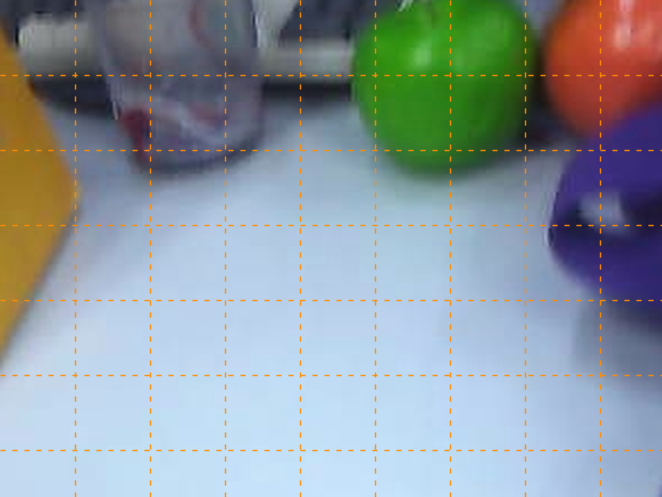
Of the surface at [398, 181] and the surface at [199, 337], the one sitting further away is the surface at [398, 181].
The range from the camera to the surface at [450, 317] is 389 millimeters.
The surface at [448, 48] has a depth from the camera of 438 millimeters.
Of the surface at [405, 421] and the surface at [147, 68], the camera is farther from the surface at [147, 68].
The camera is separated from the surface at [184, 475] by 330 millimeters.
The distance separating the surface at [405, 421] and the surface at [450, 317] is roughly 59 millimeters.
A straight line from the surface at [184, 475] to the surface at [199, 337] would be 75 millimeters long.
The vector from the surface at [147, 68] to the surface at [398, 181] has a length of 127 millimeters.
